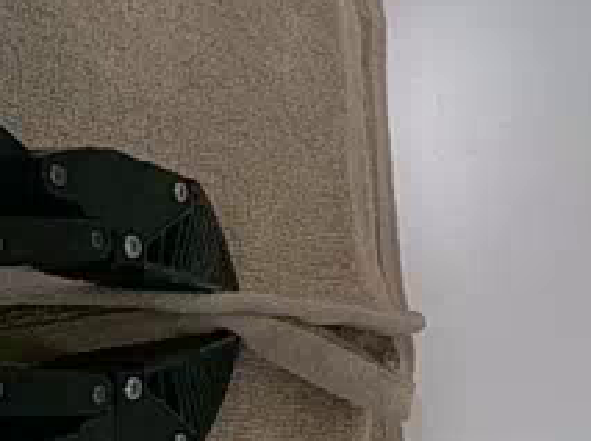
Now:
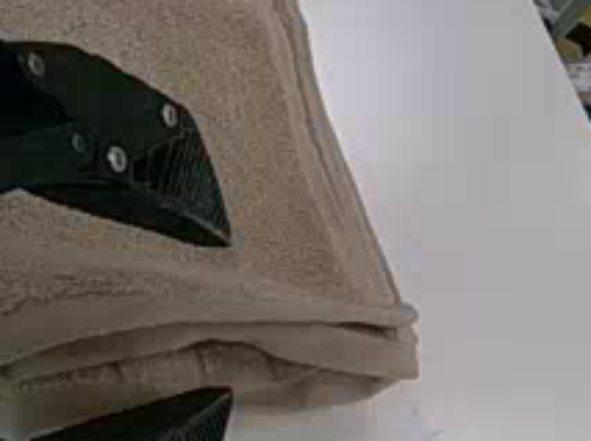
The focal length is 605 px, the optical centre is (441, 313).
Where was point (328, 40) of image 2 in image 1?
[418, 225]
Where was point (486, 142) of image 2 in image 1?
out of view
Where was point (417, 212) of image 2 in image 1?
out of view
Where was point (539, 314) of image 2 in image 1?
out of view
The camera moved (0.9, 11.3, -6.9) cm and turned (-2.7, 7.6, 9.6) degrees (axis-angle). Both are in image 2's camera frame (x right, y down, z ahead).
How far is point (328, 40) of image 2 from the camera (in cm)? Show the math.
In image 1: (418, 225)
Lens distortion: small
Without the rotation = (418, 225) rotated by (2.7, -7.6, -9.6) degrees = (319, 206)
Shift in y = 206 - 40 = 166 px
Pixels from centre = 206 - 313 = -107 px
Depth = (focal length × move down - pixels from centre × move ahead) / shift = (605 × 11.3 - (-107) × (-6.9)) / 166 = (6836.5 - 738.3) / 166 = 6098.2 / 166 = 36.7 cm
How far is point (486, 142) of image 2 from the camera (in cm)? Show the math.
In image 1: out of view, so can't triangulate
Depth ≈ 41.3 cm
